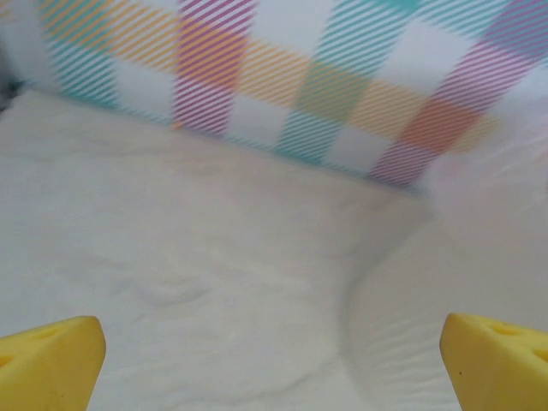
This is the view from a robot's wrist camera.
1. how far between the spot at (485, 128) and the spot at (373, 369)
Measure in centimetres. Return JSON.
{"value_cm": 38.9}
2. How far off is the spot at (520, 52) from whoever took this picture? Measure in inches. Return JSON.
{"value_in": 15.9}
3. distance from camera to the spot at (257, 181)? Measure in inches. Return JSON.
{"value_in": 20.2}
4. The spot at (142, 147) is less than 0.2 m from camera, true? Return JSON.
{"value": false}
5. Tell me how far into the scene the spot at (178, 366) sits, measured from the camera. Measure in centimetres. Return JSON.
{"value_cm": 35.6}
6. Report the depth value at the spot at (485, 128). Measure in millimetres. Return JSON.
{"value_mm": 502}
